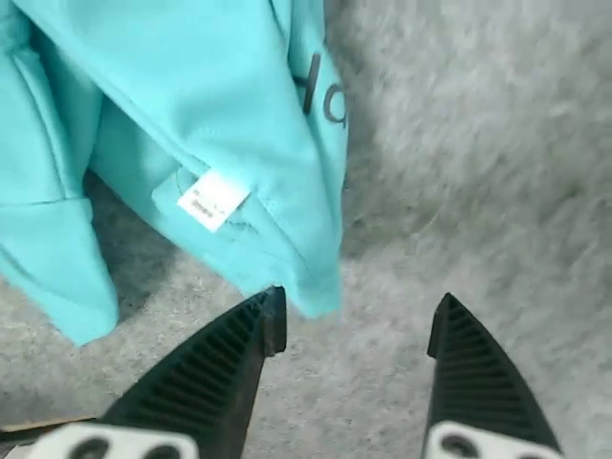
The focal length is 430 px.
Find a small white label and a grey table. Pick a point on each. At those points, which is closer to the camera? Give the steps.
Small white label: at (204, 202), depth ~ 14.7 cm
Grey table: at (497, 144), depth ~ 16.9 cm
Compare the depths: 14.7 < 16.9
Closer: small white label
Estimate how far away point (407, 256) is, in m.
0.190
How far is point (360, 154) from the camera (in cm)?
17.1
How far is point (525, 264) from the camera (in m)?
0.190
